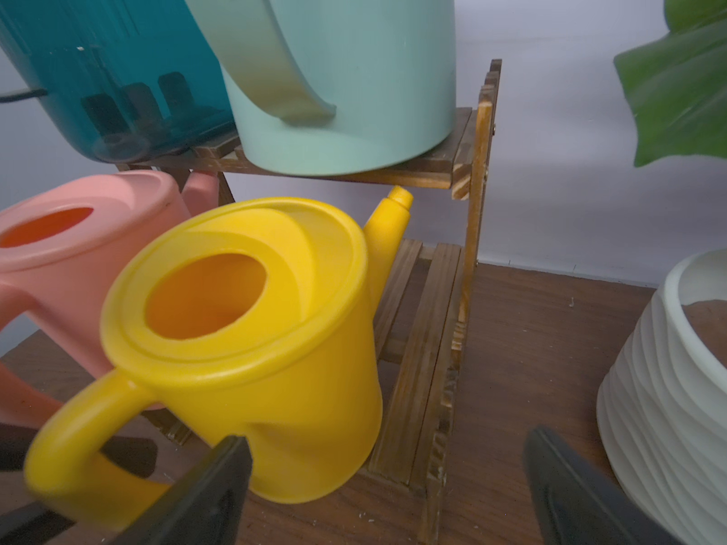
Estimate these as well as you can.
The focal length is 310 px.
### Align with the yellow can located at column 256, row 329: left or right?
left

### how far is the yellow can located at column 256, row 329 in front of gripper along the direction its pointing
(Unit: cm) A rough figure will do.
~2 centimetres

